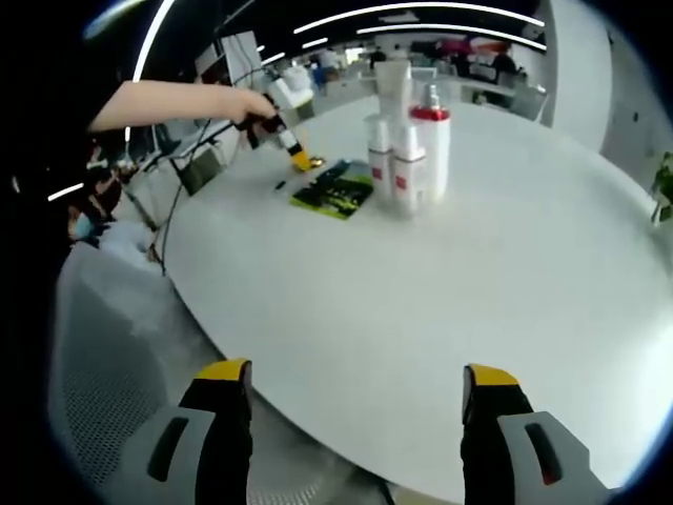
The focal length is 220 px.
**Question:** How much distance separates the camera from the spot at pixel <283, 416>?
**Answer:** It's roughly 14.8 cm from the lens.

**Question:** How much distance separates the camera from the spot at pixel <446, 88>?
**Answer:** It's roughly 156.2 cm from the lens.

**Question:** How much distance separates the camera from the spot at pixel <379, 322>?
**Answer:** It's roughly 18.9 cm from the lens.

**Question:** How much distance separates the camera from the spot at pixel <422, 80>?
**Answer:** It's roughly 16.7 cm from the lens.

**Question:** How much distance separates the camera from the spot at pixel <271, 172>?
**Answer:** It's roughly 43.8 cm from the lens.

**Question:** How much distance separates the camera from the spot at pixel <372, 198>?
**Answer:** It's roughly 30.3 cm from the lens.

